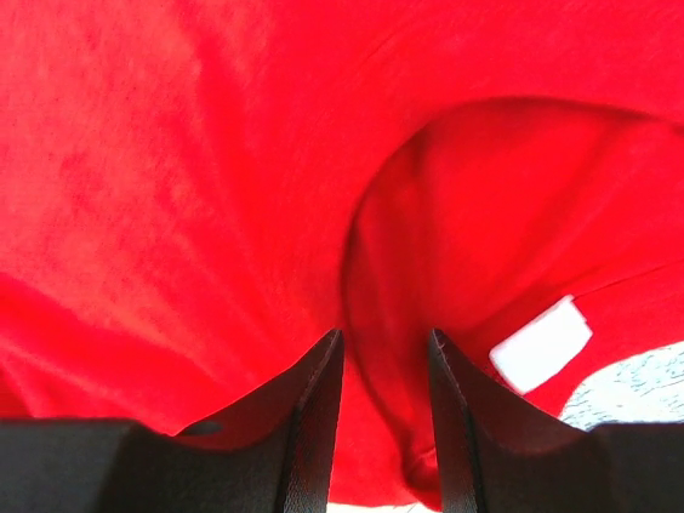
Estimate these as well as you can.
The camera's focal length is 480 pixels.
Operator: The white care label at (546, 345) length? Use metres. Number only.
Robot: 0.031
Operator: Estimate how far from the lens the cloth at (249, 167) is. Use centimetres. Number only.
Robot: 12.9
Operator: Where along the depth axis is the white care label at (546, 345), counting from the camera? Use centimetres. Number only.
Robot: 14.0
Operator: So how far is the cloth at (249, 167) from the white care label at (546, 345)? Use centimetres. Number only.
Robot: 9.8
